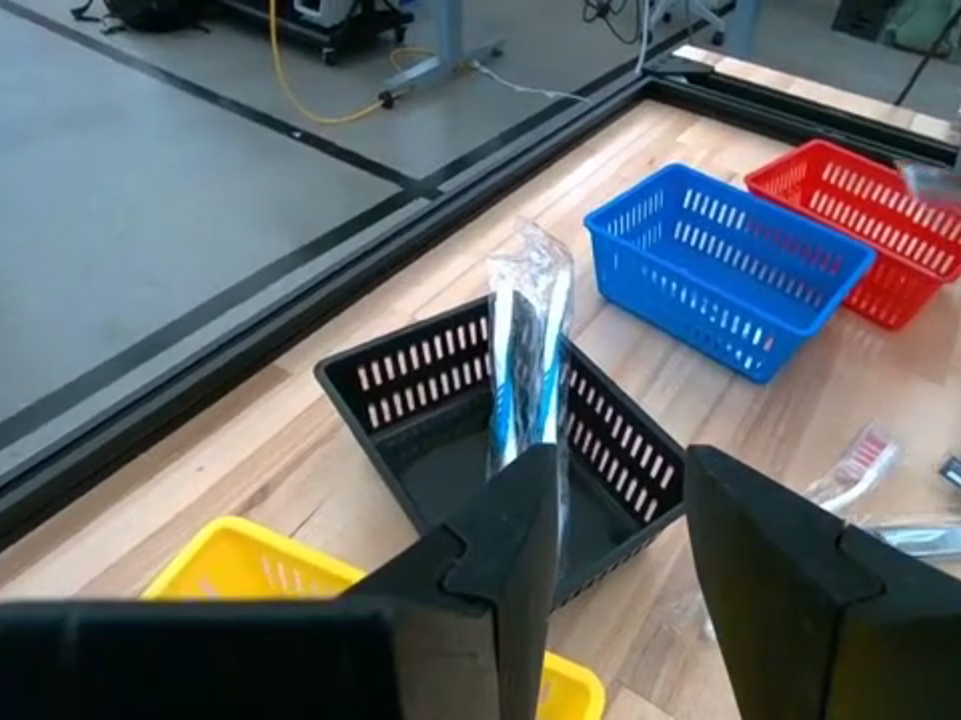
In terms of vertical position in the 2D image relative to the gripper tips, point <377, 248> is further up.
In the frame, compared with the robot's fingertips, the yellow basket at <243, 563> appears lower.
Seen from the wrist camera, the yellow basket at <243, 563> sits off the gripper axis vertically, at 3.7 in down.
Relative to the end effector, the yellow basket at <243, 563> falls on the left.
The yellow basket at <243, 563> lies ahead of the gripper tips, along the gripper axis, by 4.1 in.
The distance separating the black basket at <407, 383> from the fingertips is 9.4 in.
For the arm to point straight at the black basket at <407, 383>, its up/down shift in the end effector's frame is 2.6 in down.
